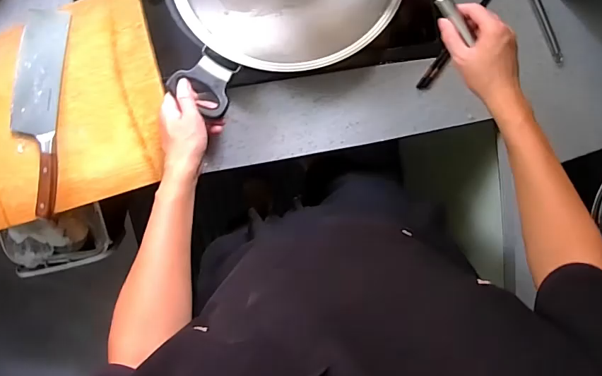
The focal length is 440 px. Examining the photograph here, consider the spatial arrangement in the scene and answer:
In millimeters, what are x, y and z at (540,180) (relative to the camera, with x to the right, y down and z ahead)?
(251, 0, 412)

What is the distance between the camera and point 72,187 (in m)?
0.624

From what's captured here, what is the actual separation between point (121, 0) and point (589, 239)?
0.688 m

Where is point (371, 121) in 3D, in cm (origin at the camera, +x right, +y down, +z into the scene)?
(11.0, -10.3, 67.0)

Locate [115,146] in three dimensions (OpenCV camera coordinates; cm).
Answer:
(-28.2, -5.3, 61.8)

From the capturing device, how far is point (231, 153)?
2.152ft

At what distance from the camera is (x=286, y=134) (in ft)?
2.157

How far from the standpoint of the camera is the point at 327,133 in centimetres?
66.6

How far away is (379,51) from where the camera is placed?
63.6 centimetres

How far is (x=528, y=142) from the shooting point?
42.9 cm

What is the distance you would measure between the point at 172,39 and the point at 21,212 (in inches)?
17.48

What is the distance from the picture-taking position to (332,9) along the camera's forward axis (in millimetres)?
665

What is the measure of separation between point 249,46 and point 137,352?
17.43 inches

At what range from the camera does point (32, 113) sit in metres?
0.583

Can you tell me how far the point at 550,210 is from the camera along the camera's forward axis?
403 mm
